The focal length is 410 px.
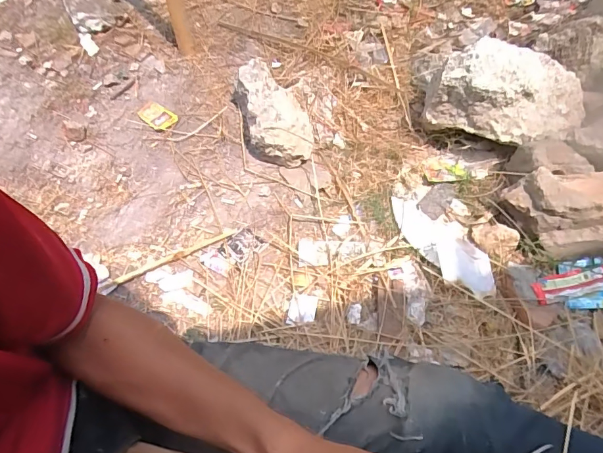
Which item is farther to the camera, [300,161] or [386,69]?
[386,69]

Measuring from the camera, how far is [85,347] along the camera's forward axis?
38.1cm

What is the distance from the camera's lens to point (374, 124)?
1.141 meters

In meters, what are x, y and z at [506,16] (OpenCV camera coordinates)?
(0.664, -0.680, 1.342)

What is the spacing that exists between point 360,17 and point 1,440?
4.510ft

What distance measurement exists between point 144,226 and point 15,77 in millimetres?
600

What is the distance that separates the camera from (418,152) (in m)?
1.087

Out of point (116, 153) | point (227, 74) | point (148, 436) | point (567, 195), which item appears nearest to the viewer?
point (148, 436)

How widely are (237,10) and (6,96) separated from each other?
70.7 cm

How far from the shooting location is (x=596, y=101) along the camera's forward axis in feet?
3.626

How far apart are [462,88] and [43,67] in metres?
1.097

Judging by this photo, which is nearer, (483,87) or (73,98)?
(483,87)

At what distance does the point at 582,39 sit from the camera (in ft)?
3.626

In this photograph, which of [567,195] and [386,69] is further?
[386,69]

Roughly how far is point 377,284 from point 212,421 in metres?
0.581

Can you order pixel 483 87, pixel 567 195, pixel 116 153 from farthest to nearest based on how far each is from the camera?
pixel 116 153, pixel 483 87, pixel 567 195

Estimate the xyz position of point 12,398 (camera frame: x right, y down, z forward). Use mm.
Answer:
(-236, 140, 338)

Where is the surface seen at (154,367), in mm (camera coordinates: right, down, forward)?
(-131, 126, 371)

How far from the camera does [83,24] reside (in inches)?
46.54

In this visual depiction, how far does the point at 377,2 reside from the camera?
1369mm

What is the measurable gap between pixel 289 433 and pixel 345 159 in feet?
2.723

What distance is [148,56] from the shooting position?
1.176 metres

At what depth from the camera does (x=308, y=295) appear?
879 millimetres
